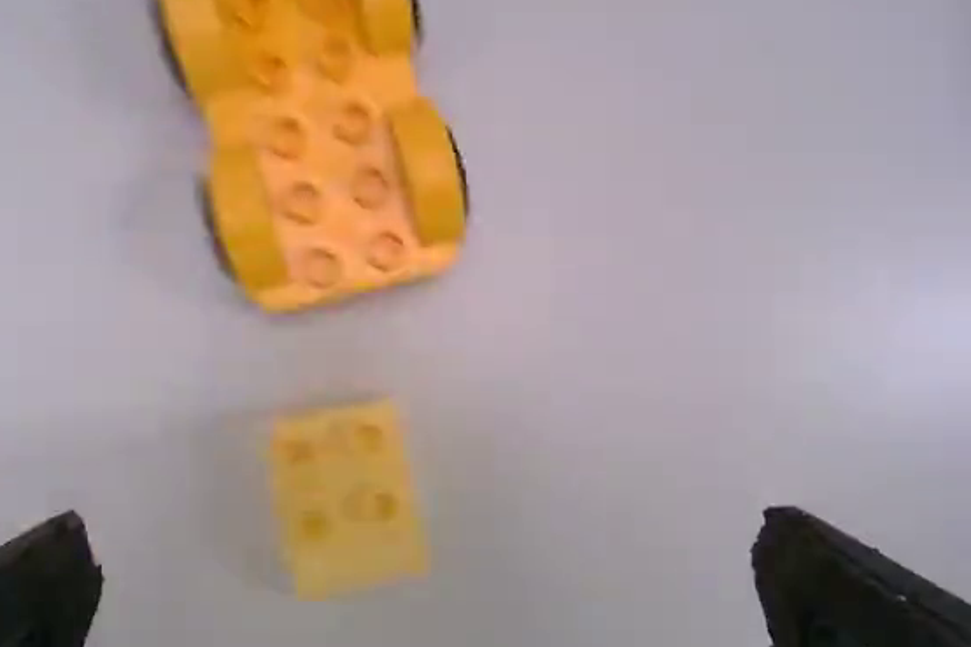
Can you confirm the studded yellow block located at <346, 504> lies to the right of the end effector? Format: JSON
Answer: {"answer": false}
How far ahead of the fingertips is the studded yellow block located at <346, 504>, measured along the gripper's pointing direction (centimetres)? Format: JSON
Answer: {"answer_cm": 5.3}
